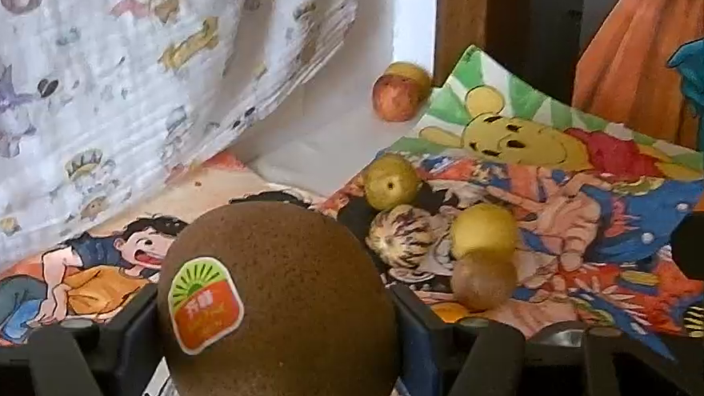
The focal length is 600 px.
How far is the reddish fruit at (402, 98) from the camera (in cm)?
81.6
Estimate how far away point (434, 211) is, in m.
0.573
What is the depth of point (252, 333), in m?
0.113
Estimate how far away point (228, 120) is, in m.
0.605
